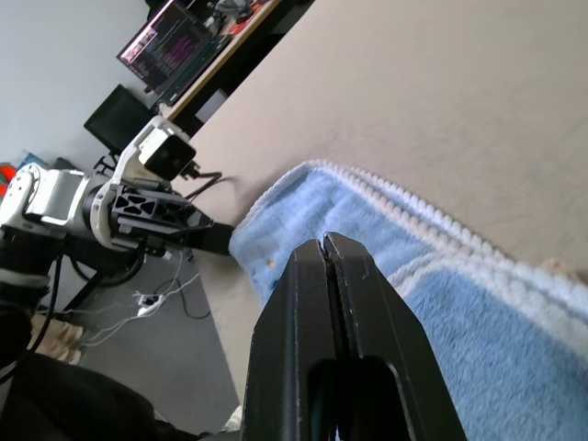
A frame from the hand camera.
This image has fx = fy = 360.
depth to pixel (415, 276) (mm): 160
which farther pixel (501, 180) vs pixel (263, 324): pixel (501, 180)
distance camera to pixel (379, 126) (mm): 293
pixel (526, 390) range from camera (mm): 113
